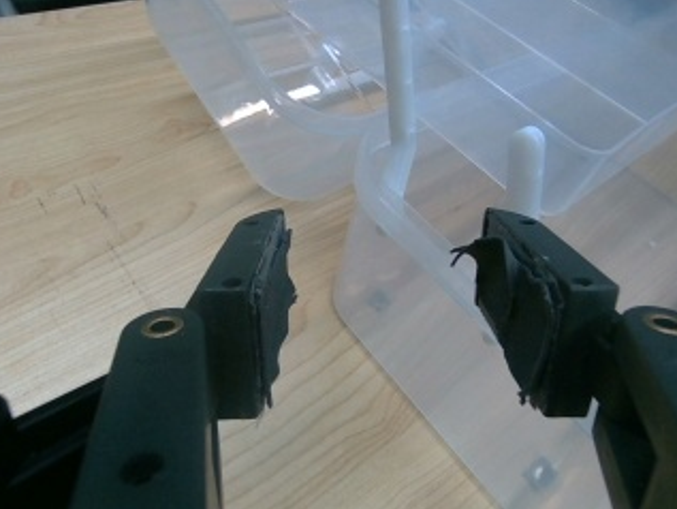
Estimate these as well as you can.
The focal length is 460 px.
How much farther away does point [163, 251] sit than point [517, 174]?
4.9 inches
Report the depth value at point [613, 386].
2.9 inches
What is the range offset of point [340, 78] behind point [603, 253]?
3.0 inches
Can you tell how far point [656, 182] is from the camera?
15.4 inches
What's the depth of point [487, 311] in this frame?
4.2 inches
